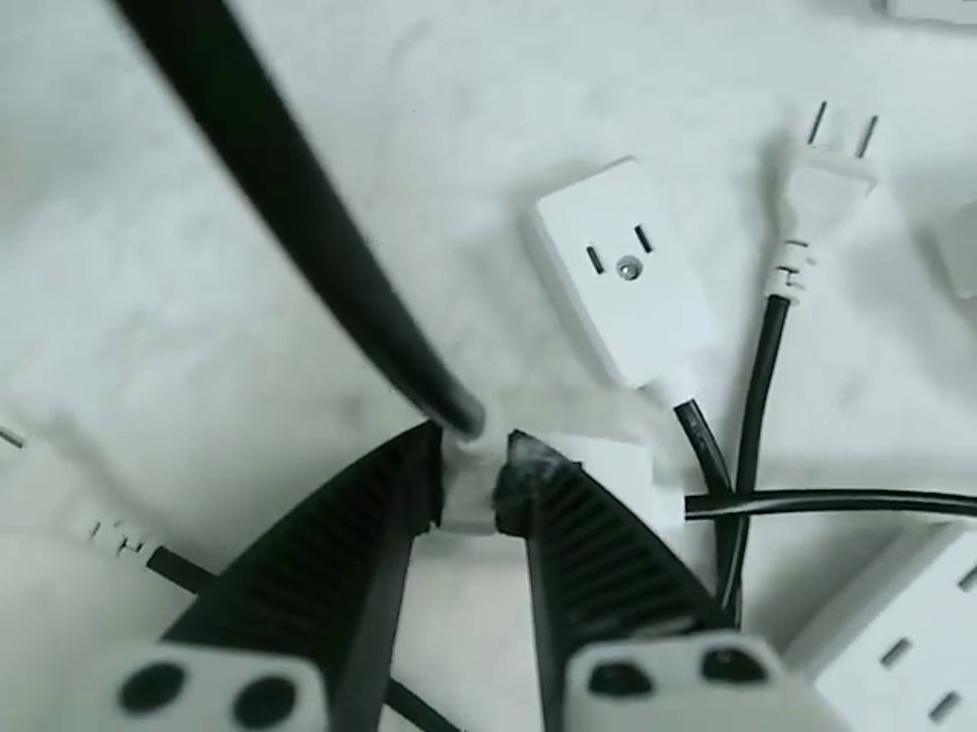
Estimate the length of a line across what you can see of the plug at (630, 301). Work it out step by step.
True size ≈ 5.1 cm
Edges: (575, 183), (666, 378)
Apparent size = sqrt((666 - 575)^2 + (378 - 183)^2) = 215 px
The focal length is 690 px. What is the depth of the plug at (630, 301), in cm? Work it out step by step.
Distance = focal length * true size / apparent size = 690 * 5.1 / 215 = 16.4 cm
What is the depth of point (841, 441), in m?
0.164
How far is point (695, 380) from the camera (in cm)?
16.9
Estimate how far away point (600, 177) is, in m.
0.167
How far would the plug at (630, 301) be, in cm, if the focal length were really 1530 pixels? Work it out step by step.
Distance = focal length * true size / apparent size = 1530 * 5.1 / 215 = 36.3 cm
